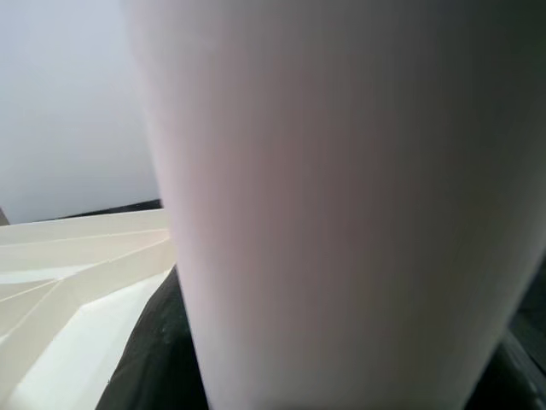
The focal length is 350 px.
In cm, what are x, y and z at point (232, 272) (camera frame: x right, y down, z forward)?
(-0.6, 1.1, 5.5)

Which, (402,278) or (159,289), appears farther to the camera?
(159,289)

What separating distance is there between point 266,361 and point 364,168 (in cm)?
3.7

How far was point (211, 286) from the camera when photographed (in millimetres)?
58

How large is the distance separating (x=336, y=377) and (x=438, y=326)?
19 mm

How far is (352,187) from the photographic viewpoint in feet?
0.148

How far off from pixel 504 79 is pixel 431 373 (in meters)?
0.048

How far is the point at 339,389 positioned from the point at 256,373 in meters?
0.015

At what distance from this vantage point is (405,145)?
4.3cm

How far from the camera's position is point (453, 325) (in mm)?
55

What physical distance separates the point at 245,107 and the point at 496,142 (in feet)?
0.107

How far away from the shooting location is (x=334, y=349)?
5.6 cm

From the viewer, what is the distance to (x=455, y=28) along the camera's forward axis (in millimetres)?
38

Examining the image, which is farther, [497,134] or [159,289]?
[159,289]

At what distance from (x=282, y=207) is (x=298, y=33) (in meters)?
0.022

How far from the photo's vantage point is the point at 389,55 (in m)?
0.040

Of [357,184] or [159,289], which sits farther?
[159,289]

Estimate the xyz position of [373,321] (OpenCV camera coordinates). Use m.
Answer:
(0.015, 0.019, 0.053)

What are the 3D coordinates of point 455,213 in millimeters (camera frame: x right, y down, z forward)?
(25, 2, 46)

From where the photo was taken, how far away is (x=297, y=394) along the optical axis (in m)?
0.060

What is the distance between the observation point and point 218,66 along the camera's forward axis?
1.76 inches
